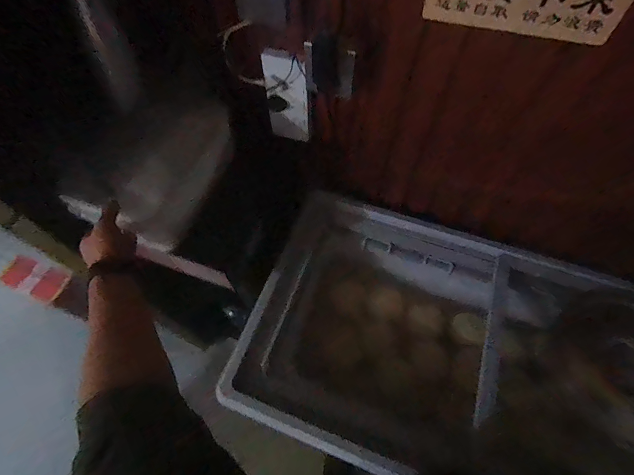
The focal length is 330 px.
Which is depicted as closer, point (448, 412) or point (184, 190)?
point (184, 190)

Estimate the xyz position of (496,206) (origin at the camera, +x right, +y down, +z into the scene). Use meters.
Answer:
(0.422, -0.074, 0.787)

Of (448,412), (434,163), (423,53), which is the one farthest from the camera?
(448,412)

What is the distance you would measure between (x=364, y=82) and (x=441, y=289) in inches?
21.33

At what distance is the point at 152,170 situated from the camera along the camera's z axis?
25.08 inches

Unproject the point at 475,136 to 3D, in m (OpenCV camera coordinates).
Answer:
(0.329, -0.209, 0.694)

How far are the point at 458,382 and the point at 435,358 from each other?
77mm

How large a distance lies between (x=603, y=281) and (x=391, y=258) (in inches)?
17.77

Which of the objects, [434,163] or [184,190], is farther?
[434,163]

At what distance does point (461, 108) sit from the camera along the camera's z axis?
0.640 metres

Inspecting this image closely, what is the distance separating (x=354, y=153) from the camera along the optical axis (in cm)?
76.7

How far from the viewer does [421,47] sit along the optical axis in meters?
0.545

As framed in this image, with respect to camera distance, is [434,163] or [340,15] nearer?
[340,15]

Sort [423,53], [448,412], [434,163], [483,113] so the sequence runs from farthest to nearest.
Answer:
[448,412] → [434,163] → [483,113] → [423,53]

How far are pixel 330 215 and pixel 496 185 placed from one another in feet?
1.280

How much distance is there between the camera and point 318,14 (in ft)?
1.876

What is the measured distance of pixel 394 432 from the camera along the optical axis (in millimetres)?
817

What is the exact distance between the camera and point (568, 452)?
751 millimetres

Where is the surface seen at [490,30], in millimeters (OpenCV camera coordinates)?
(245, -293, 472)

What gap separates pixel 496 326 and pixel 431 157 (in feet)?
1.516

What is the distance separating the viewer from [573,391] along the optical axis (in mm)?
769

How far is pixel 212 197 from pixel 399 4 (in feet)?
1.588

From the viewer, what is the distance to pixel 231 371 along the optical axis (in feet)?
2.122
